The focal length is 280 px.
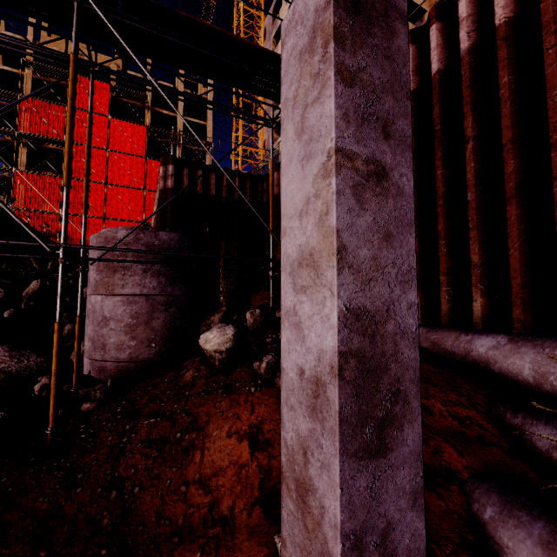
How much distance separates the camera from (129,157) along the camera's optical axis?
3300cm

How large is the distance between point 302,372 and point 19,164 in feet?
137

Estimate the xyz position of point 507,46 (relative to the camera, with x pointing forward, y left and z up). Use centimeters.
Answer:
(395, -325, 329)

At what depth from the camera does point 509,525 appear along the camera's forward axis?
1.89 m

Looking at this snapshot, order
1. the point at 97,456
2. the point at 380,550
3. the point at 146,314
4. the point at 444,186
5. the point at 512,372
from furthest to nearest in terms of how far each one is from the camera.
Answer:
the point at 146,314
the point at 444,186
the point at 97,456
the point at 512,372
the point at 380,550

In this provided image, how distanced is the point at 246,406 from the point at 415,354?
2666mm

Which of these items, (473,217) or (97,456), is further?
(473,217)

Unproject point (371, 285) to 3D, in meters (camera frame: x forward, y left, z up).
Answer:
(1.49, -0.50, -0.04)

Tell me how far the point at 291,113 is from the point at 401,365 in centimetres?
173

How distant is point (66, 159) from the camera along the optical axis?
13.3ft

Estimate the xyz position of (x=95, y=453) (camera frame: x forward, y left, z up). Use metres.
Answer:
(3.60, 2.37, -2.27)

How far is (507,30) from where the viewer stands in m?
3.96

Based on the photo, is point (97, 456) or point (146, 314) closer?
point (97, 456)

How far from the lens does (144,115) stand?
124 ft

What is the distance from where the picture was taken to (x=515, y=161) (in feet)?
12.5

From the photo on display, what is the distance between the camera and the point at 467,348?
361cm

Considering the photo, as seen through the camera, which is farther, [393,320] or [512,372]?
[512,372]

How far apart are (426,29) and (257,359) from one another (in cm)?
683

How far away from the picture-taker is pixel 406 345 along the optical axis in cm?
158

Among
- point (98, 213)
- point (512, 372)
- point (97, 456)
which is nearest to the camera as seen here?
point (512, 372)

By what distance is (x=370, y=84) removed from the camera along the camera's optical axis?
159 centimetres

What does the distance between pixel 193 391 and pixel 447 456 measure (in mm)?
3553

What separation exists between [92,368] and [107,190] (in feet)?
105
